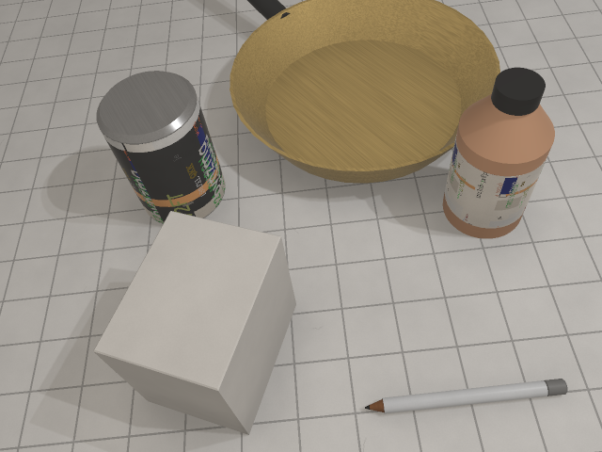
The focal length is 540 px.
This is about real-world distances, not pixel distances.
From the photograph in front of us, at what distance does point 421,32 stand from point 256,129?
210mm

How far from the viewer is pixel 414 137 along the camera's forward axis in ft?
1.611

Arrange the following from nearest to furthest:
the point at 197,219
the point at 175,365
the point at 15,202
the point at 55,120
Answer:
the point at 175,365 < the point at 197,219 < the point at 15,202 < the point at 55,120

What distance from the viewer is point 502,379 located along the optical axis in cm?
36.8

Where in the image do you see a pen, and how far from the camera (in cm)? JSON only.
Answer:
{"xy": [470, 396], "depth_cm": 35.4}

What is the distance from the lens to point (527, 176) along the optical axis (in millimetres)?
370

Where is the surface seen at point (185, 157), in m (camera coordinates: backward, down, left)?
(-0.403, -0.050, 0.085)

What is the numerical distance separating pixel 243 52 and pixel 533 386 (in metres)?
0.377

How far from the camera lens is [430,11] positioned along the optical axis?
1.764ft

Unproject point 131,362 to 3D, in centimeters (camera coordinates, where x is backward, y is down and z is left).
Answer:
(-29.7, 7.4, 9.3)

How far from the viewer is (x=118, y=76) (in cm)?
58.3

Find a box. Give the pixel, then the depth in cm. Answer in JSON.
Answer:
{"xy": [203, 320], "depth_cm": 30.7}

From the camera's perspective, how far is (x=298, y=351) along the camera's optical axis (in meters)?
0.393

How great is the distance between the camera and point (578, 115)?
0.494 meters

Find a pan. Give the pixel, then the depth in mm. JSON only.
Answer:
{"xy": [360, 84], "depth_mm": 537}

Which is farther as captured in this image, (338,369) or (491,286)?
(491,286)

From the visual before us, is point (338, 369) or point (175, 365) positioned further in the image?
point (338, 369)

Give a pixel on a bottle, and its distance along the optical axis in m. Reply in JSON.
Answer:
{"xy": [499, 156], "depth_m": 0.356}

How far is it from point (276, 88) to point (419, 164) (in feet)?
0.603

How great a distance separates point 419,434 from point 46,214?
0.362 metres

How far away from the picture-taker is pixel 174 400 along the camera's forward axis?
1.138ft
